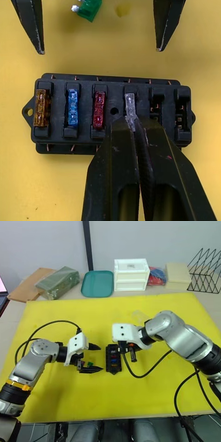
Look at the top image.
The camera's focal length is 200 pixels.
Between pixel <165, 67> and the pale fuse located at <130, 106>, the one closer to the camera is the pale fuse located at <130, 106>.
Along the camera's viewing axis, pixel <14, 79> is 13.3 cm out.
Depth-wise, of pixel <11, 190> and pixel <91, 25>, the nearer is pixel <11, 190>.
